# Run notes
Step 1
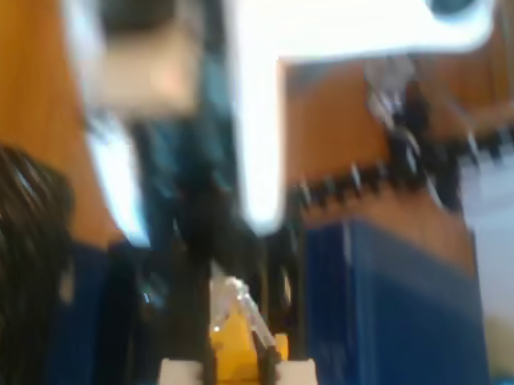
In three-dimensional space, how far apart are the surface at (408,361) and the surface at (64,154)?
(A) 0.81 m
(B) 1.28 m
(B)
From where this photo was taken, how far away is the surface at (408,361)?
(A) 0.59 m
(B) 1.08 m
(A)
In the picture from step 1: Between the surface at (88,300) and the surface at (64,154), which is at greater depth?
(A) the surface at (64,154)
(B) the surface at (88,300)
(A)
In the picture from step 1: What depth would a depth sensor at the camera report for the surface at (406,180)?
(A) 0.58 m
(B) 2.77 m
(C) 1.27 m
(A)
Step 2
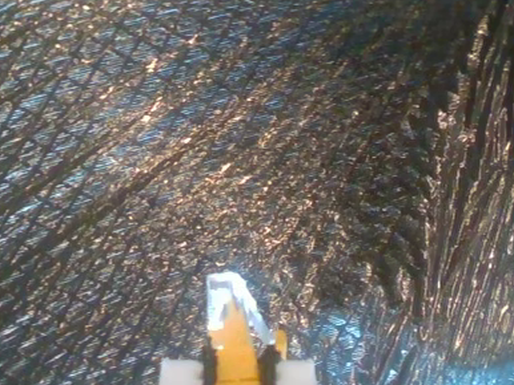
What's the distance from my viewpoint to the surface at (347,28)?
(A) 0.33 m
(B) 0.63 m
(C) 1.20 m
(A)
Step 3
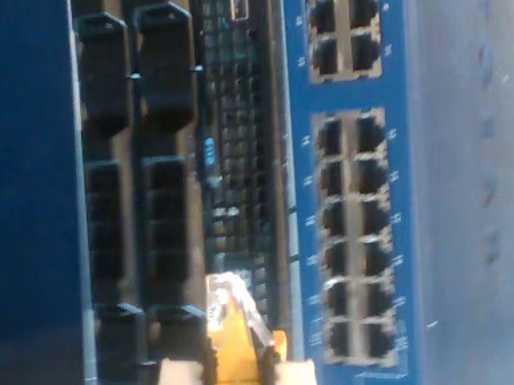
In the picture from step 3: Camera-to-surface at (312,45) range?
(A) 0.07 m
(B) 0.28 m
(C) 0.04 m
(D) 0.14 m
(B)
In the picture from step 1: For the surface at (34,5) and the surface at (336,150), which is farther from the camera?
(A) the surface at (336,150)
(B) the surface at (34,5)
(A)
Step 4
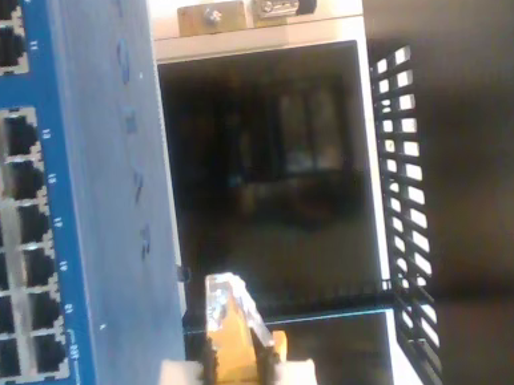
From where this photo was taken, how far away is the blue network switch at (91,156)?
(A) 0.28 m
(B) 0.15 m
(A)
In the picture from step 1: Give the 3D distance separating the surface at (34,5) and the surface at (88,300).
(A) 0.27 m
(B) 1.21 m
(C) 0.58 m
(B)
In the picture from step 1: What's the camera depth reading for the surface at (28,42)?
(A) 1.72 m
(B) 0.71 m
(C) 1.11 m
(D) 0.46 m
(A)
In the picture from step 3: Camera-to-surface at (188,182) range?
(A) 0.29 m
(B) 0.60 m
(A)
